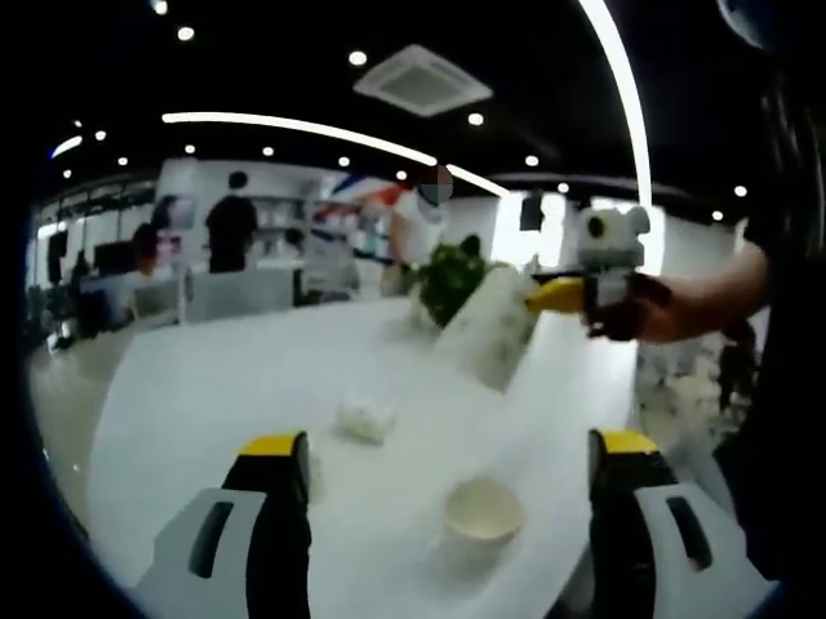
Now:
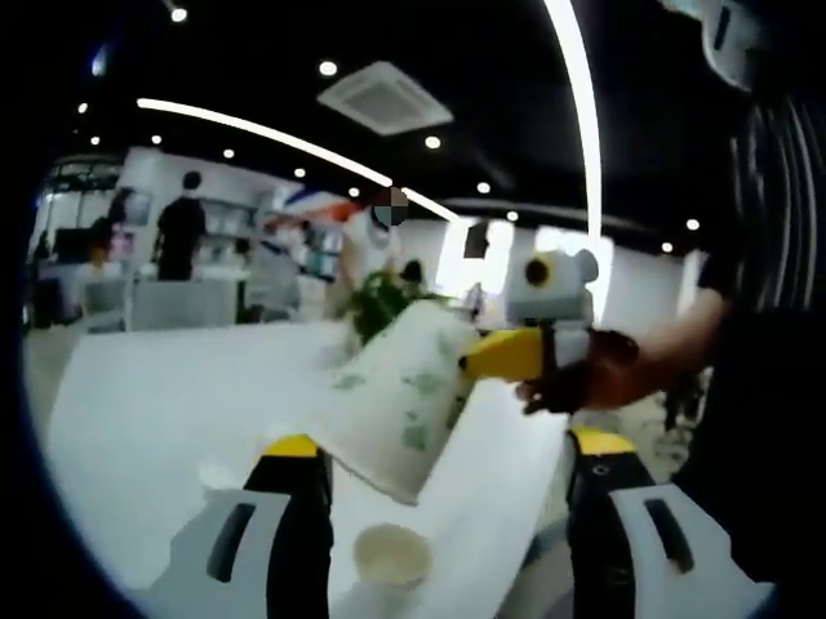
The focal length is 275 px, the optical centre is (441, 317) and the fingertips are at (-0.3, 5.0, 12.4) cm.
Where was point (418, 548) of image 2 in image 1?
[511, 498]
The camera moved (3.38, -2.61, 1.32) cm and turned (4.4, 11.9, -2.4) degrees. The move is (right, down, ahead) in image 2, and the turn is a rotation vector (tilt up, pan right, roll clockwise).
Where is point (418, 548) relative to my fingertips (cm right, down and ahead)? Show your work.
In image 1: (511, 498)
Lens distortion: too large to triangulate
Depth by eye ~ 19.1 cm
Right of the camera ~ -2.2 cm
Down from the camera ~ 21.9 cm
Offset = (right, down, depth) - fingertips = (-2.2, 21.9, 19.1) - (-0.3, 5.0, 12.4) = (-1.9, 16.9, 6.7) cm
Between the fingers? no
